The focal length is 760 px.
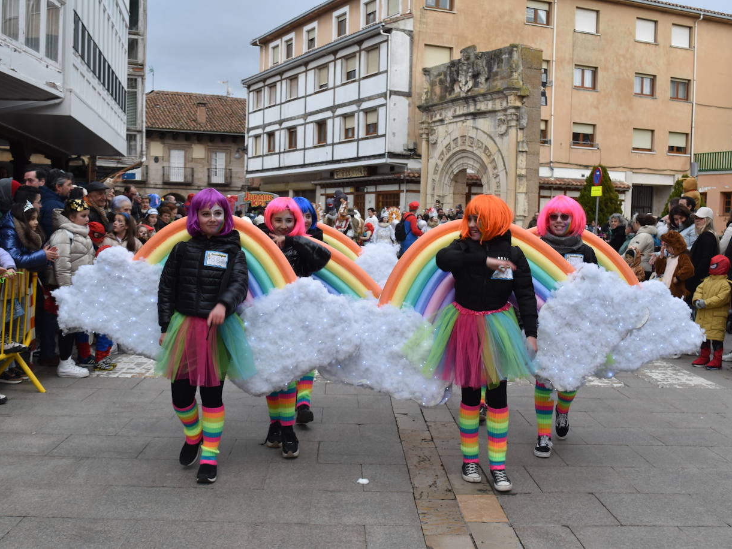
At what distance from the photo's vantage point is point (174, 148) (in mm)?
58162

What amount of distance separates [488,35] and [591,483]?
1377 inches

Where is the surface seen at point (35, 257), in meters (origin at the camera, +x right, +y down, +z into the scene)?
(-3.26, -0.17, 7.52)

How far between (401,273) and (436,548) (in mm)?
1916

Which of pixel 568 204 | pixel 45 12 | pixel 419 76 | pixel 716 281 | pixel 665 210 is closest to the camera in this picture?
pixel 568 204

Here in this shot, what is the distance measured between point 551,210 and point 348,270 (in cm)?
162

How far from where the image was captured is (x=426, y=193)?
3326 centimetres

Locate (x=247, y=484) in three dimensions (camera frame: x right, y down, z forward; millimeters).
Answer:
(-775, 1373, 4962)

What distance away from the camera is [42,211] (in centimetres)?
811

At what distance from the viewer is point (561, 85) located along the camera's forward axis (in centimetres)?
3809

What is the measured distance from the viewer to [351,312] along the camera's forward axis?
5157mm

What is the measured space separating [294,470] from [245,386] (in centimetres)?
74

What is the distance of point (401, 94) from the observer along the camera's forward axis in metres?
36.6

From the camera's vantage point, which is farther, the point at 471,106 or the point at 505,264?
the point at 471,106

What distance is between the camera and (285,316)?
16.6 ft

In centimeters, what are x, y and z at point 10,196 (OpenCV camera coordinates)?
(-384, -84, 821)

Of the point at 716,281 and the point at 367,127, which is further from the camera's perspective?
the point at 367,127

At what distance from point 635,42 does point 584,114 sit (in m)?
5.03

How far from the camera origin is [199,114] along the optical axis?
59.3 meters

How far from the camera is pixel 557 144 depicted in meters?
38.1

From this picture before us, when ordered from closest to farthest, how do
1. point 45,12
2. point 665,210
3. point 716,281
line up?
point 716,281, point 45,12, point 665,210

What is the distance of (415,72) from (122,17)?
668 inches

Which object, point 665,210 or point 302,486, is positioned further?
point 665,210
